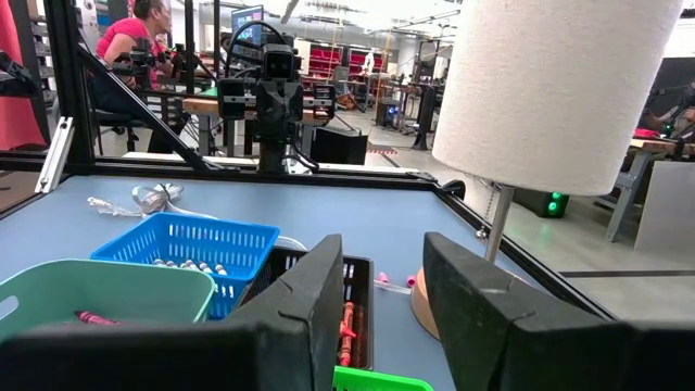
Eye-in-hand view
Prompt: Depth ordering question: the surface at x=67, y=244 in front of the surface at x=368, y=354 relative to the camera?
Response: No

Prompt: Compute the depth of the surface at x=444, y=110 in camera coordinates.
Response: 36.2 cm or so.

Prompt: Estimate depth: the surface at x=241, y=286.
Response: Close to 32.2 cm.

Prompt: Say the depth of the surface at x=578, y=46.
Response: Depth: 26.9 cm.

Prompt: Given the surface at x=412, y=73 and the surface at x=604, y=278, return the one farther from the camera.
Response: The surface at x=412, y=73 is the more distant one.

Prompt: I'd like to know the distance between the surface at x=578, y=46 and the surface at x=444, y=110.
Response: 12.4 cm

